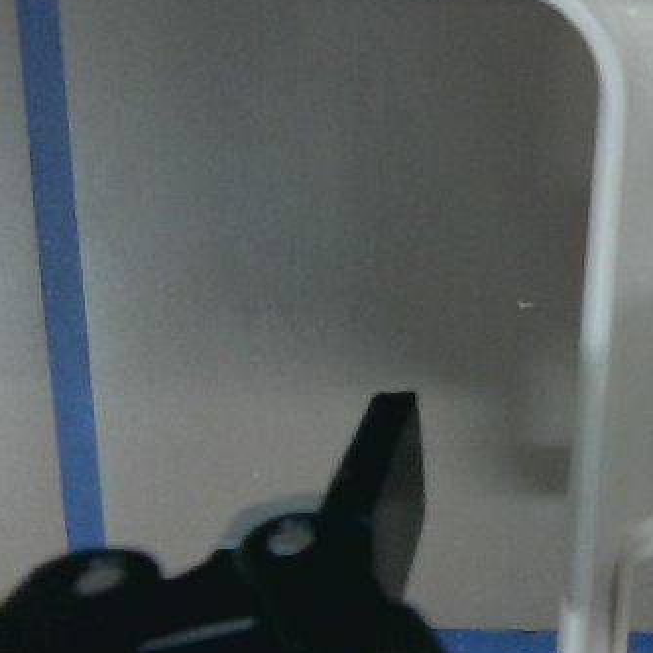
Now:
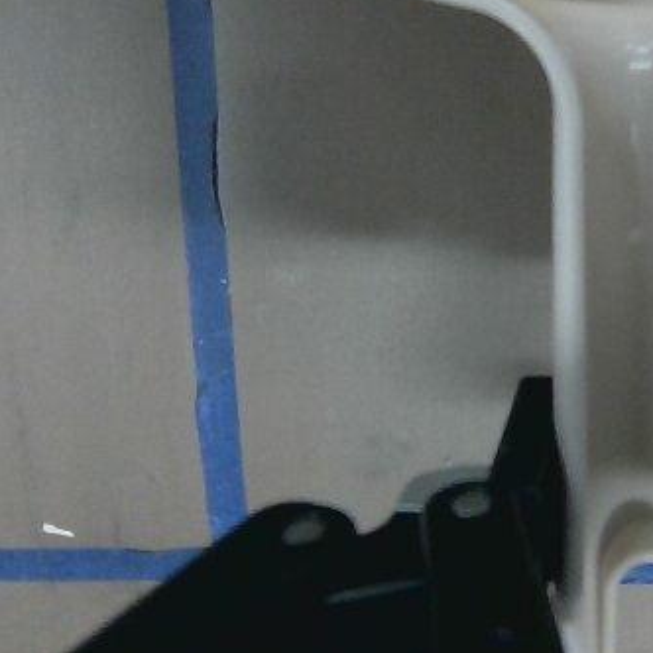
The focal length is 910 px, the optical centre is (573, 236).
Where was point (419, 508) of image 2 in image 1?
on the gripper
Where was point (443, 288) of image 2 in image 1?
out of view
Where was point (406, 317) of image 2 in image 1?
out of view
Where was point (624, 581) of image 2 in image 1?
out of view
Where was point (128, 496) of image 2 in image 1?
out of view
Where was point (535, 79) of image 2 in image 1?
out of view
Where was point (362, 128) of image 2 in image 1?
out of view
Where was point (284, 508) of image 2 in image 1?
on the gripper
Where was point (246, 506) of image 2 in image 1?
out of view
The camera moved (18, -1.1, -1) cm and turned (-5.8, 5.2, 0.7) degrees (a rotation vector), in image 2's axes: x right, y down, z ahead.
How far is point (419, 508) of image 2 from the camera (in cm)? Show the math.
In image 1: it moves with the camera, so can't triangulate
Estimated depth ≈ 11.0 cm
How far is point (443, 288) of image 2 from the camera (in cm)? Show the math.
In image 1: out of view, so can't triangulate
Estimated depth ≈ 22.2 cm
